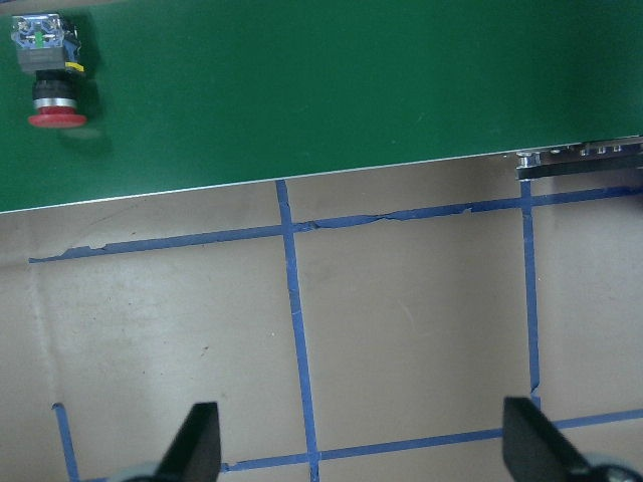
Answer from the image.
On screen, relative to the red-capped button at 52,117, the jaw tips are lower.
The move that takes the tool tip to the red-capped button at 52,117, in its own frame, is 21.6 centimetres left, 12.8 centimetres up and 20.4 centimetres forward.
